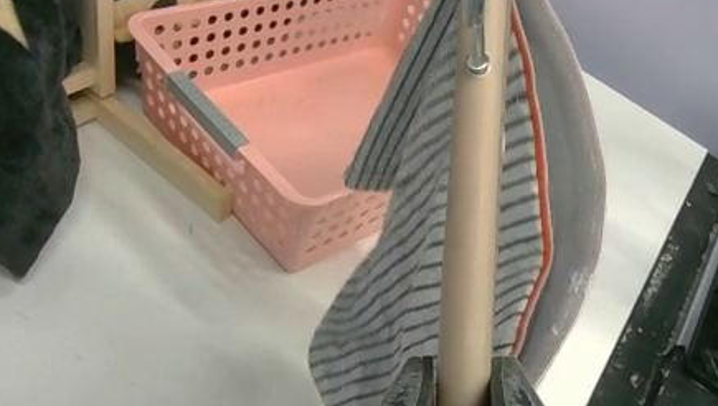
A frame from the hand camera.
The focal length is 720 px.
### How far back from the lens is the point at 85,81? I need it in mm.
545 mm.

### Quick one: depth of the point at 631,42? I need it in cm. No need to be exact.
Looks like 84 cm.

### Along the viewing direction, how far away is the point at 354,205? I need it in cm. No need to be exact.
50 cm from the camera.

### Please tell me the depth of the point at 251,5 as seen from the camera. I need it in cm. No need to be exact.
61 cm, roughly.

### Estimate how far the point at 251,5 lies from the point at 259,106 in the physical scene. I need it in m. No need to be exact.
About 0.08 m.

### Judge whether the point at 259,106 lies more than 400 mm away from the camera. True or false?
true

